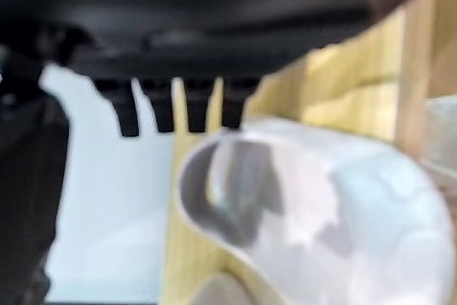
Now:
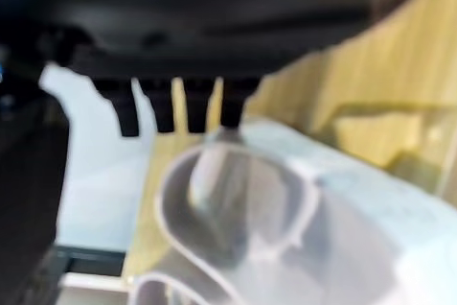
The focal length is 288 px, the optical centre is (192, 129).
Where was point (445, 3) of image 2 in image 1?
[358, 89]
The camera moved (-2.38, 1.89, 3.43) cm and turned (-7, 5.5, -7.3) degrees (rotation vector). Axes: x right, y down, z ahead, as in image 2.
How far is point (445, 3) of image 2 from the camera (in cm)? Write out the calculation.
Same point in image 1: (358, 89)
Lens distortion: small
Without the rotation = (358, 89) rotated by (7, -5.5, 7.3) degrees = (332, 75)
Shift in x = 332 − 445 = -113 px
Pixels from centre = 332 − 192 = 140 px
Depth = (focal length × move right − pixels from centre × move ahead) ÷ shift = (288 × (-2.38) − 140 × 3.43) ÷ (-113) = (-685.44 − 480.2) ÷ (-113) = -1165.64 ÷ (-113) = 10.3 cm
